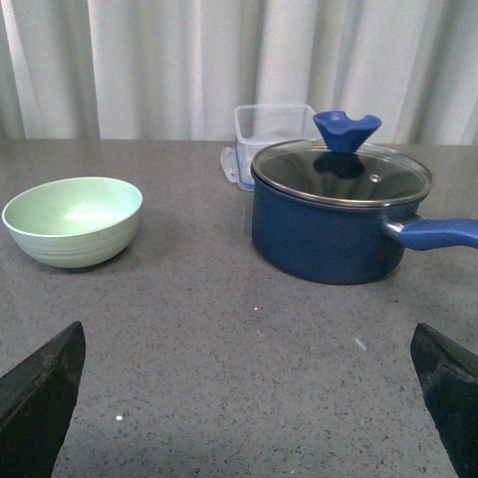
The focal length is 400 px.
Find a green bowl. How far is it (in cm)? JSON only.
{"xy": [76, 221], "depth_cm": 44.9}
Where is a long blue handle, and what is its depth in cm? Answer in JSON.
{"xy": [425, 234], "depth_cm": 29.9}
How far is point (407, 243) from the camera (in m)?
0.316
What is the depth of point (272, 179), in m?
0.358
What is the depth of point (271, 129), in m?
0.740
